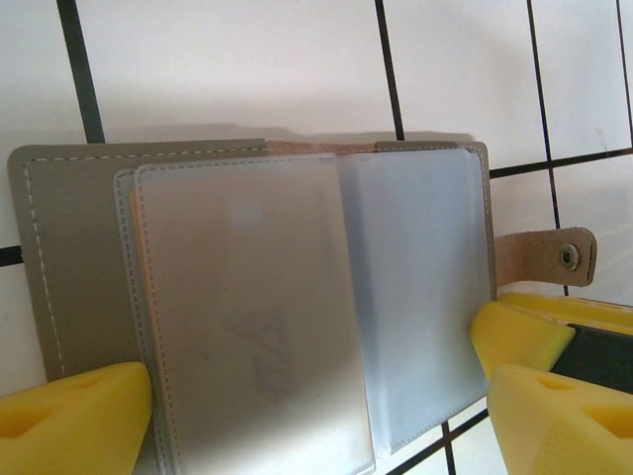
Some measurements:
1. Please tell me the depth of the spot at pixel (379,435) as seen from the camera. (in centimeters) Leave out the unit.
12.2
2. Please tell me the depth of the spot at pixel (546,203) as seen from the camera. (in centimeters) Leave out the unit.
19.3
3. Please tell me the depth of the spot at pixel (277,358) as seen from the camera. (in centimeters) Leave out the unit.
10.2
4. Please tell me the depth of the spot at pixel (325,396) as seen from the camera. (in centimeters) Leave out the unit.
11.0
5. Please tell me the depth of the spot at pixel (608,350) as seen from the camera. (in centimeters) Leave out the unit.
10.4
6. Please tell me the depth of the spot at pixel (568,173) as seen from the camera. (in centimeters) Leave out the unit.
20.5
